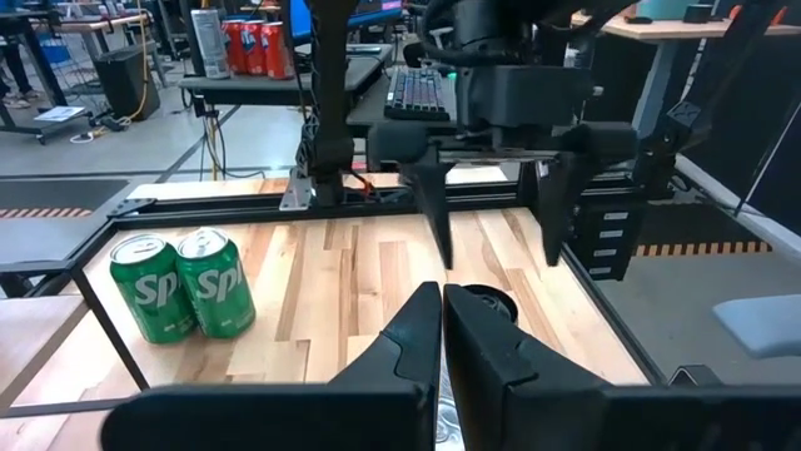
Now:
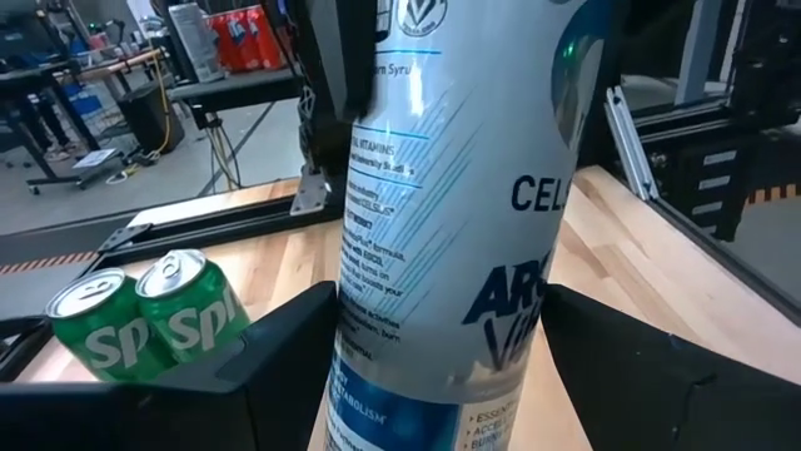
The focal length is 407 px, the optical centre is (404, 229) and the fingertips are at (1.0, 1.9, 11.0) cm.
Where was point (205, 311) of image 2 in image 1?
[224, 274]
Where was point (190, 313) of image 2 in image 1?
[214, 274]
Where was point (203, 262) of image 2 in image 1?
[226, 239]
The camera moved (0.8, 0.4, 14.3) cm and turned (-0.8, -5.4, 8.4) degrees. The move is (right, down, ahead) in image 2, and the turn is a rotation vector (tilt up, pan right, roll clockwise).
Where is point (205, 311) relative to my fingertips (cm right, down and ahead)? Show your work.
In image 1: (224, 274)
Lens distortion: small
With the camera's turn undone = (224, 274) rotated by (0.8, 5.4, -8.4) degrees = (276, 289)
Shift in x = 276 - 205 = 71 px
Pixels from centre = 276 - 404 = -128 px
Depth = (focal length · move right - pixels from centre · move ahead) / shift = (407 · 0.8 - (-128) · 14.3) / 71 = (325.6 - (-1830.4)) / 71 = 2156 / 71 = 30.4 cm
Right of the camera = (x - centre x) · depth / focal length = (205 - 404) · 30.4 / 407 = -14.9 cm
Down from the camera = (y - centre y) · depth / focal length = (311 - 229) · 30.4 / 407 = 6.1 cm
Offset = (right, down, depth) - fingertips = (-14.9, 6.1, 30.4) - (1.0, 1.9, 11.0) = (-15.9, 4.2, 19.4) cm
Between the fingers? no
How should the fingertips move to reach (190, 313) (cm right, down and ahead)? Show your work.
In image 1: (214, 274)
Lens distortion: small
With the camera's turn undone = (214, 274) rotated by (0.8, 5.4, -8.4) degrees = (267, 290)
Shift in x = 267 - 190 = 77 px
Pixels from centre = 267 - 404 = -137 px
Depth = (focal length · move right - pixels from centre · move ahead) / shift = (407 · 0.8 - (-137) · 14.3) / 77 = (325.6 - (-1959.1)) / 77 = 2284.7 / 77 = 29.7 cm
Right of the camera = (x - centre x) · depth / focal length = (190 - 404) · 29.7 / 407 = -15.6 cm
Down from the camera = (y - centre y) · depth / focal length = (313 - 229) · 29.7 / 407 = 6.1 cm
Offset = (right, down, depth) - fingertips = (-15.6, 6.1, 29.7) - (1.0, 1.9, 11.0) = (-16.6, 4.2, 18.7) cm
Between the fingers? no
